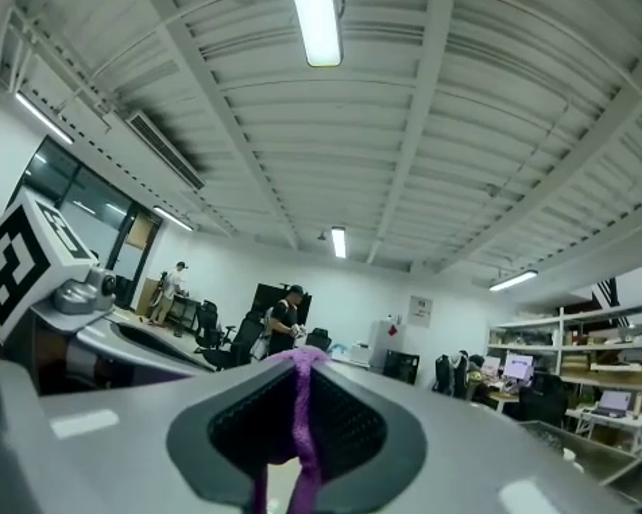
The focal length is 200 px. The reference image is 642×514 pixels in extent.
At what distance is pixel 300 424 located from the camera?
0.316 feet

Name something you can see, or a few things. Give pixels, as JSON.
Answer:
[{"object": "purple strip", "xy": [304, 458]}]

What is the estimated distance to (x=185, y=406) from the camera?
52 mm

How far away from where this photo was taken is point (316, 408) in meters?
0.091

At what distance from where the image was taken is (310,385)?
0.096 m
